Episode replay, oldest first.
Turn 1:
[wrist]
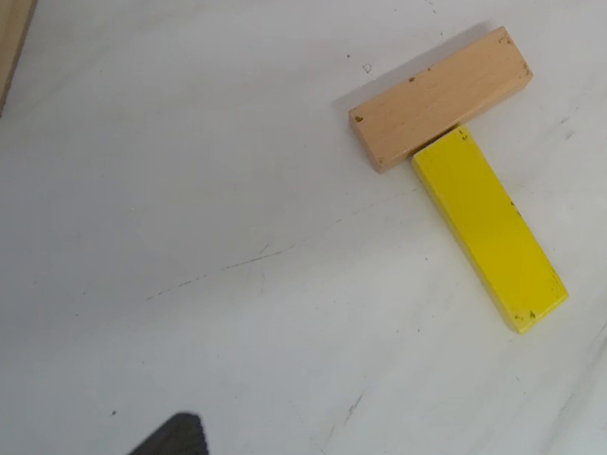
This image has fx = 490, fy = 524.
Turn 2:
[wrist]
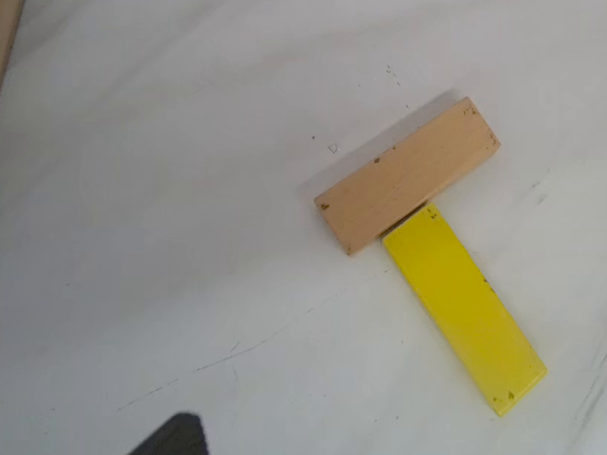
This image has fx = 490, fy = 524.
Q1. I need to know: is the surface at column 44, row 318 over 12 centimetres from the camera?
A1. Yes.

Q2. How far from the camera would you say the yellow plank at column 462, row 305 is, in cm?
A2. 21.7

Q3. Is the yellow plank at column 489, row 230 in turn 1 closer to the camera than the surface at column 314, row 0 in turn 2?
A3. Yes.

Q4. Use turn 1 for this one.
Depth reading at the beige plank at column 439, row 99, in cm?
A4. 22.2

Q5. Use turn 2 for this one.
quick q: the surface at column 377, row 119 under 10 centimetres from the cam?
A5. No.

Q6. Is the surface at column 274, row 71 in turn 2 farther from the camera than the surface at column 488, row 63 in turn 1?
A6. Yes.

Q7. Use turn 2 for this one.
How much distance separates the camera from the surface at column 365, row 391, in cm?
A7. 23.3

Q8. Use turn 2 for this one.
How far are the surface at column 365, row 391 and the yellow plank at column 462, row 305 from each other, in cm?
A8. 5.6

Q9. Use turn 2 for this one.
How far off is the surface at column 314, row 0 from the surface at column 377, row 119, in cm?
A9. 7.0

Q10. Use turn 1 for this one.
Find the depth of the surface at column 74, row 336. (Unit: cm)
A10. 24.4

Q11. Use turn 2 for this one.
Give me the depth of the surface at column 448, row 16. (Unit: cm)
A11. 25.0

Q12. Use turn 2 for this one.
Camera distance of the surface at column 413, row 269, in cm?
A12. 22.2

